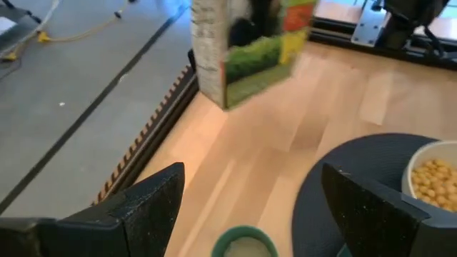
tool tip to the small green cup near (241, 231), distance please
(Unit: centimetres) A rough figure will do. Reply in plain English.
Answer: Approximately 21 centimeters.
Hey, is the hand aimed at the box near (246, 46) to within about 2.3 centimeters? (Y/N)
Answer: N.
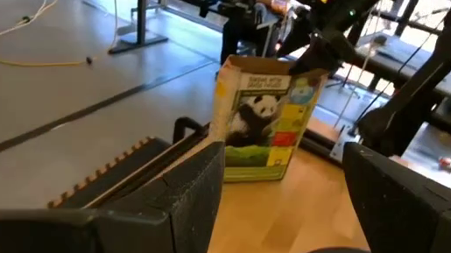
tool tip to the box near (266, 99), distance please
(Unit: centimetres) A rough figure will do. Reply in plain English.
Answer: Approximately 39 centimeters.
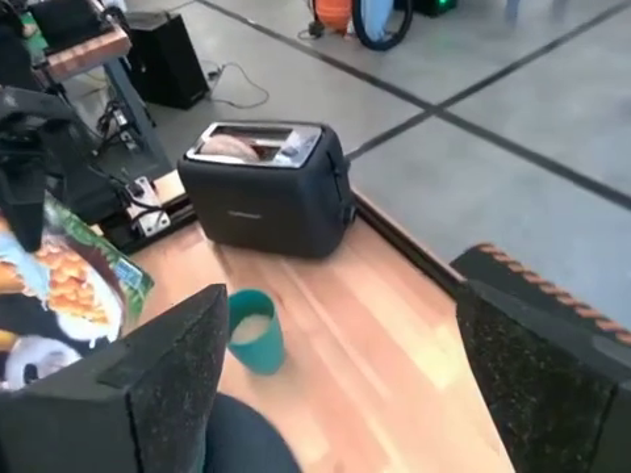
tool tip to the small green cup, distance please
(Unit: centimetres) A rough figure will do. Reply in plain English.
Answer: Approximately 43 centimeters.
